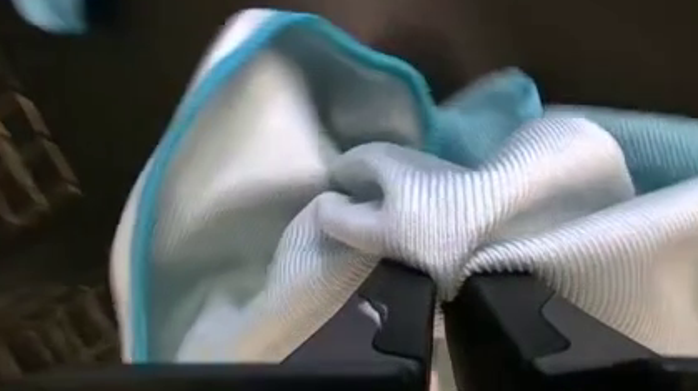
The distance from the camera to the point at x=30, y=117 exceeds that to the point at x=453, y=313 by 22.2cm.
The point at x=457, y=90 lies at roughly 23.8cm from the camera.
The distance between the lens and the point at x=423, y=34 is 23.8cm.
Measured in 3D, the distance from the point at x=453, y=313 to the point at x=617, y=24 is 17.9cm.
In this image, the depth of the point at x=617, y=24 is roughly 21.3cm.
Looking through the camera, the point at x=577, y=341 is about 6.2cm away.
